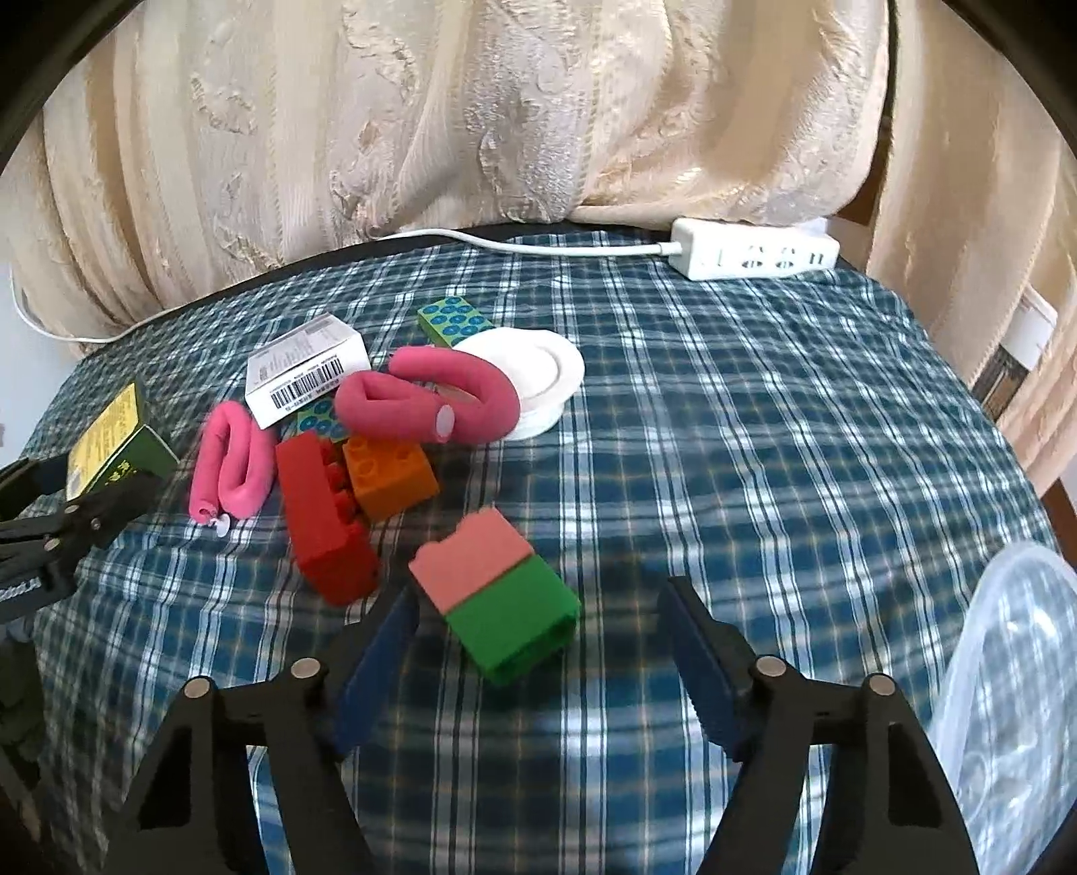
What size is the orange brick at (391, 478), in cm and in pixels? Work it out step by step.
Physical size ≈ 3.0 cm
Endpoints: (375, 439), (404, 510)
Size in pixels = √((404 − 375)² + (510 − 439)²) = 77 px
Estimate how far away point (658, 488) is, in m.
0.162
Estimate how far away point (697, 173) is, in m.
0.272
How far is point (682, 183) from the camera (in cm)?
28.0
